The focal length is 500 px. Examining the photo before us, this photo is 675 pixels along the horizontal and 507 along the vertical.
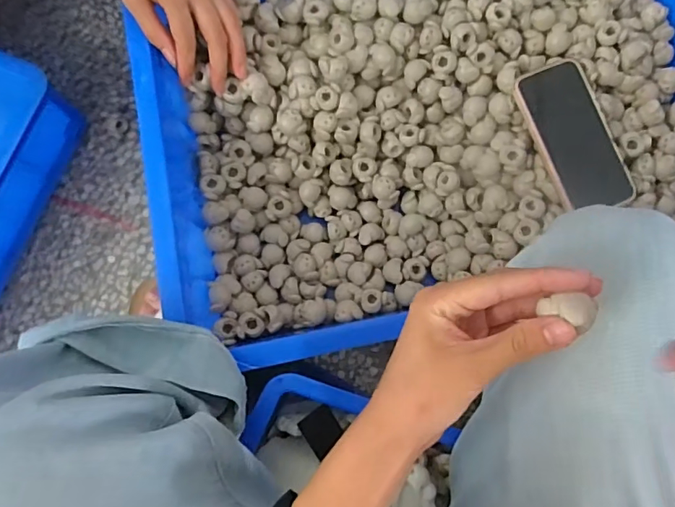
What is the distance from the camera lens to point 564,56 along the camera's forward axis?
20.26 inches

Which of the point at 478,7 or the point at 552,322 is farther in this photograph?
the point at 478,7

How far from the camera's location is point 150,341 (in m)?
0.42

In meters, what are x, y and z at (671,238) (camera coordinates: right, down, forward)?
(0.220, -0.010, 0.314)

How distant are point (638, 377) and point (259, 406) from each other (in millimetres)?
296

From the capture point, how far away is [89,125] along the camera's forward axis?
2.288ft

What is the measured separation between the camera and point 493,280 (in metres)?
0.26

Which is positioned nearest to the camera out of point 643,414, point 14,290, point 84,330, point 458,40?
point 643,414

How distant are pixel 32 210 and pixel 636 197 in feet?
2.35

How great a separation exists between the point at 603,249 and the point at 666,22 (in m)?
0.39

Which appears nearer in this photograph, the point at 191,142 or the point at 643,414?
the point at 643,414

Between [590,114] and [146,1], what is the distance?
0.45 metres

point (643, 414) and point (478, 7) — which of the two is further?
point (478, 7)

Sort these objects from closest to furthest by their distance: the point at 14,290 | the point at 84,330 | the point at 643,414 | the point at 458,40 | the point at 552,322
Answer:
the point at 552,322 < the point at 643,414 < the point at 84,330 < the point at 458,40 < the point at 14,290

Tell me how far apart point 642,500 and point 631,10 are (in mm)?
497

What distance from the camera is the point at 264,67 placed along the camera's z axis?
53.2 cm

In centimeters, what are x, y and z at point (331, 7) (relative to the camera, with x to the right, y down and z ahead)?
(-0.5, -26.3, 53.4)

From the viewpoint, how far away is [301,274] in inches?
21.46

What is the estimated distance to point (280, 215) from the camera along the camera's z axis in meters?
0.56

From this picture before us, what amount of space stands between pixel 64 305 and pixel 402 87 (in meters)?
0.51

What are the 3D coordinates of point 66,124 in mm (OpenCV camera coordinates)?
(-338, -163, 652)

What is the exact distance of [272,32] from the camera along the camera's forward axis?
1.766 ft

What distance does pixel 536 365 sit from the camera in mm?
339
